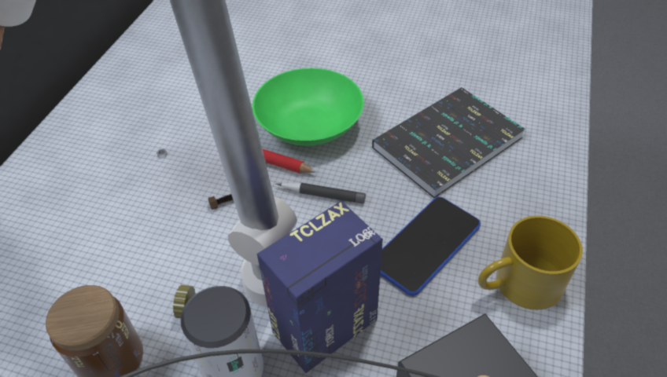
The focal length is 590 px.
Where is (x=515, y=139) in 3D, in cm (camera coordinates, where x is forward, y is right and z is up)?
(87.3, 26.7, 7.2)

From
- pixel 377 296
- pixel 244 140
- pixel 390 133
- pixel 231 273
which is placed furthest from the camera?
pixel 390 133

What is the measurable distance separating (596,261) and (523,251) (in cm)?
111.8

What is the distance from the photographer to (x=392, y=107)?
0.933 m

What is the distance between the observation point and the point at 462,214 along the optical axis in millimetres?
777

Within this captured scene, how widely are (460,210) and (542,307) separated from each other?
162 millimetres

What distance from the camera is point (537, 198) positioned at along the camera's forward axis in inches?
31.65

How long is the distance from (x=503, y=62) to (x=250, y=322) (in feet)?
2.191

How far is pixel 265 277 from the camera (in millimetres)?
580

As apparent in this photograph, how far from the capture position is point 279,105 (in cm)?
92.2

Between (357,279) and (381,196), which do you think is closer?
(357,279)

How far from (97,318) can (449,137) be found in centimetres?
52.6

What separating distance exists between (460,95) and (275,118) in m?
0.288

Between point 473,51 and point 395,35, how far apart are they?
5.57 inches

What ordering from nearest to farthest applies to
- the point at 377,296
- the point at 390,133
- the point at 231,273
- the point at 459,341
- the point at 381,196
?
the point at 459,341, the point at 377,296, the point at 231,273, the point at 381,196, the point at 390,133

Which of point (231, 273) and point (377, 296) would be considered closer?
point (377, 296)

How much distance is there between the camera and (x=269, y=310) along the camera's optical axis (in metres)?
0.636

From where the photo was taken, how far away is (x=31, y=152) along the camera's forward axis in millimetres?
882

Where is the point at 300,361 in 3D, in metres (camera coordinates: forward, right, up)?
(0.635, -0.035, -0.185)

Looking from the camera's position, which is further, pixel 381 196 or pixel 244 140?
pixel 381 196

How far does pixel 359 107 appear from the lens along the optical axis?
87.4 cm

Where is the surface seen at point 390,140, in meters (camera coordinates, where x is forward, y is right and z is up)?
(0.860, 0.082, 0.070)

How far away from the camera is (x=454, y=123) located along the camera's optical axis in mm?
881
